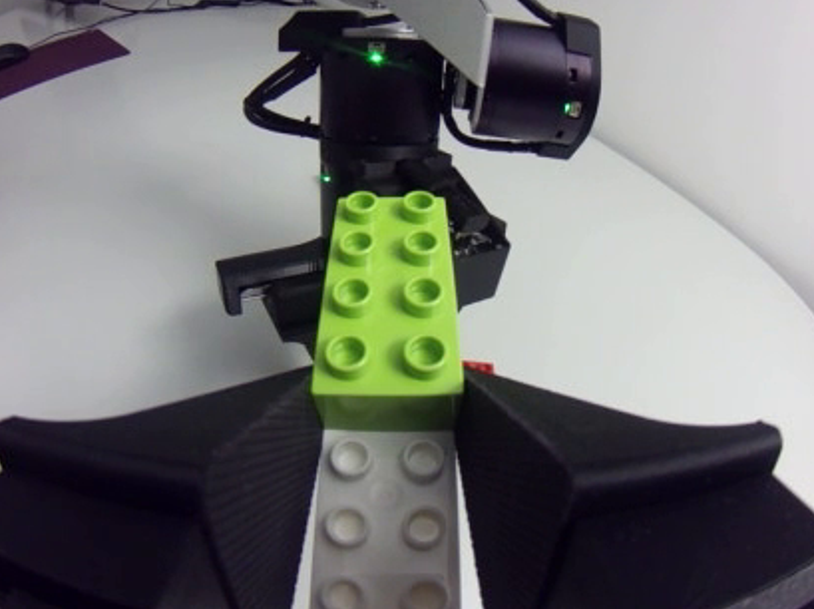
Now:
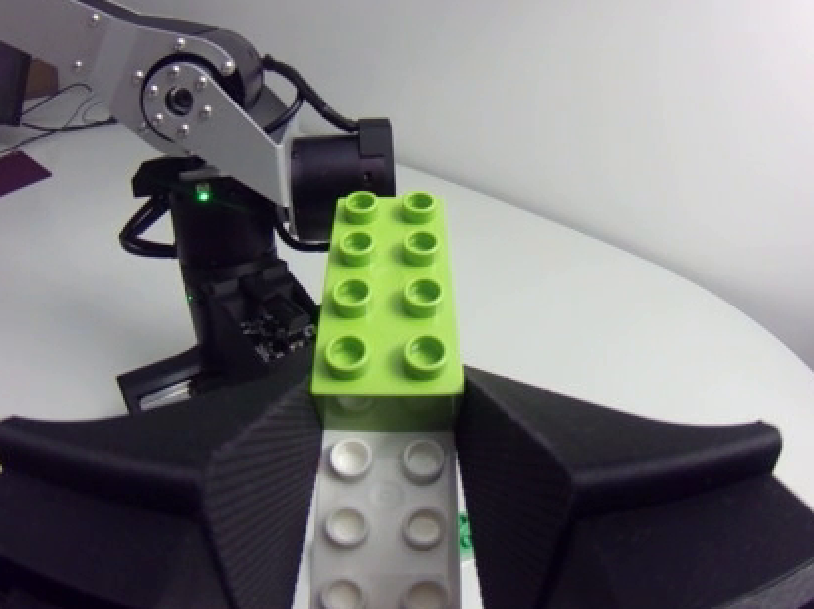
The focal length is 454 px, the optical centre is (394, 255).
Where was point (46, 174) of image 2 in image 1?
[124, 52]
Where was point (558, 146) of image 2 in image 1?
[672, 96]
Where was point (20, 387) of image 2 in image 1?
[74, 271]
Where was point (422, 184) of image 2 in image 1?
hidden
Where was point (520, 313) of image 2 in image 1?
[620, 260]
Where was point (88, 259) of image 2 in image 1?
[168, 140]
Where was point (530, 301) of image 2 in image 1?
[630, 250]
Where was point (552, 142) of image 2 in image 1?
[666, 91]
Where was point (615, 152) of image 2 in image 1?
[729, 116]
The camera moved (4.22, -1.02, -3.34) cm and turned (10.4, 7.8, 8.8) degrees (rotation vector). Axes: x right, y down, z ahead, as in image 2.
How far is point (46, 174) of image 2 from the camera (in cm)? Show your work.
Same point in image 1: (124, 52)
Lens distortion: too large to triangulate
Depth by eye ≈ 65.8 cm
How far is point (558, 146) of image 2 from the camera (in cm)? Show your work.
Same point in image 1: (672, 96)
Lens distortion: too large to triangulate
Depth by eye ≈ 71.8 cm
